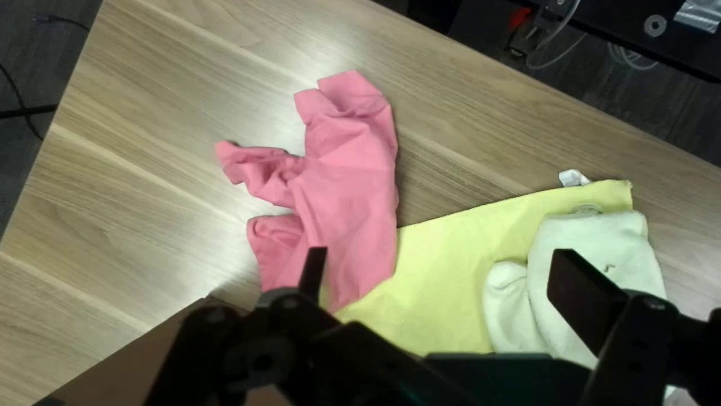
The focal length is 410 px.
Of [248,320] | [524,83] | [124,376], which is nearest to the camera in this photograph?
[248,320]

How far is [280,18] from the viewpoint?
0.459 meters

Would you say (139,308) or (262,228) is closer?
(262,228)

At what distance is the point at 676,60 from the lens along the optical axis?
1.279 feet

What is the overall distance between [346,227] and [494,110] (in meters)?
0.210

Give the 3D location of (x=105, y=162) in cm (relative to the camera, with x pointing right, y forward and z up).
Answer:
(-29.7, 47.7, 5.0)

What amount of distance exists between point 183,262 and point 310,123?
22.6 centimetres

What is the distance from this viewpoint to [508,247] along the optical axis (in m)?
0.451

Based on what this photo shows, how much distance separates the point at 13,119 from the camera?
126.4cm

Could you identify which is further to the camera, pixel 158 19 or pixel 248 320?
pixel 158 19

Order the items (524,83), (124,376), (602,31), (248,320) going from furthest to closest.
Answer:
(524,83), (602,31), (124,376), (248,320)

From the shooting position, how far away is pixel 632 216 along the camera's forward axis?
423 mm

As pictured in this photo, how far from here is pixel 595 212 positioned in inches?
16.86

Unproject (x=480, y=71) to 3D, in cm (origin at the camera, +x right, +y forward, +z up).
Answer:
(13.0, 45.1, 14.6)

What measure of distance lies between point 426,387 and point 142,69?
0.508 meters

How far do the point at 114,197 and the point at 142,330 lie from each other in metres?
0.160

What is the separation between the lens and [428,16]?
0.687 metres

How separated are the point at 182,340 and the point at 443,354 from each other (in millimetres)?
361

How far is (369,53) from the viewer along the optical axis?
1.498 feet

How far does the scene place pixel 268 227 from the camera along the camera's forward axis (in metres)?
0.445

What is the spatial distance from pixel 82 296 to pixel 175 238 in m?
0.133

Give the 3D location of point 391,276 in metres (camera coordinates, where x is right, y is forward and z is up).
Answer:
(0.032, 0.452, -0.078)
